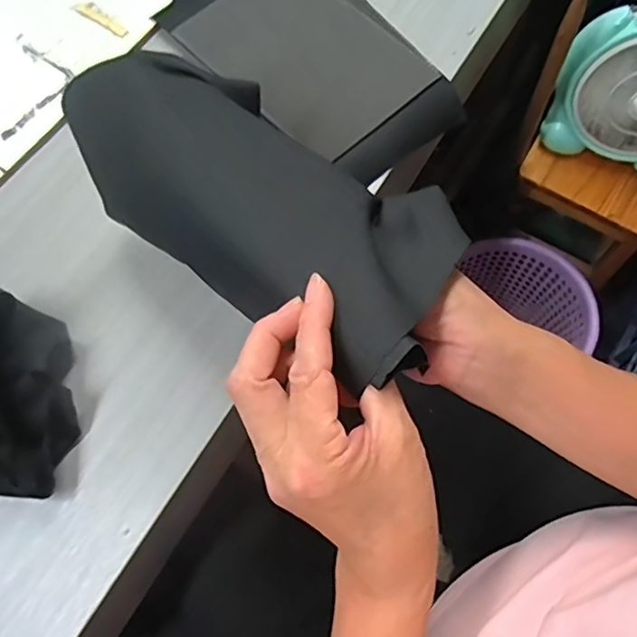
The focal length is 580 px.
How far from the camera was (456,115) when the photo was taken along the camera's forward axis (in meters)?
0.559

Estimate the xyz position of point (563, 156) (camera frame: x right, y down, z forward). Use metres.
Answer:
(0.374, -0.247, 0.883)

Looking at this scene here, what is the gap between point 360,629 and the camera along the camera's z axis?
0.921 ft

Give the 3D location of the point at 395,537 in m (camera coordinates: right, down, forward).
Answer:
(0.035, 0.099, 0.262)

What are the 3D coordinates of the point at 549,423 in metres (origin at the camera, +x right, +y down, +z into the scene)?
(0.134, 0.061, 0.336)

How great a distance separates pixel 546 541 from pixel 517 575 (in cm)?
3.6

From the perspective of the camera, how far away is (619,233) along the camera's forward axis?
867 mm

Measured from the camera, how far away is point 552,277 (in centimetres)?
99.7

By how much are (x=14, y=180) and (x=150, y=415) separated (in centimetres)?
24.7

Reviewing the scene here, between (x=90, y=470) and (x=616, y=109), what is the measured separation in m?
0.787

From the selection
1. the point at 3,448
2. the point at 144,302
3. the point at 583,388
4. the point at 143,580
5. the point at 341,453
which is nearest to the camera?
the point at 341,453

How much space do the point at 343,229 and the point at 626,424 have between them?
197 millimetres

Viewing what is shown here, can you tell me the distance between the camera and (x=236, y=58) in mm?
549

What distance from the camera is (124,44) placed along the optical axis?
0.563 metres

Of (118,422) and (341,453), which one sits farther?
(118,422)

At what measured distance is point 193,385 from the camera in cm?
45.6

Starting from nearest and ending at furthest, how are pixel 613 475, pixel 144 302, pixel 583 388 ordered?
1. pixel 583 388
2. pixel 613 475
3. pixel 144 302

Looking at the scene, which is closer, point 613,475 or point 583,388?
point 583,388

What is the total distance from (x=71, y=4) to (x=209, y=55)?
162mm

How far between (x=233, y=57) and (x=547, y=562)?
50.2cm

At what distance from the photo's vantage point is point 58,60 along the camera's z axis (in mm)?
561

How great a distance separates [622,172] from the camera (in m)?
0.867

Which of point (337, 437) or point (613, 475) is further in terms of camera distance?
point (613, 475)
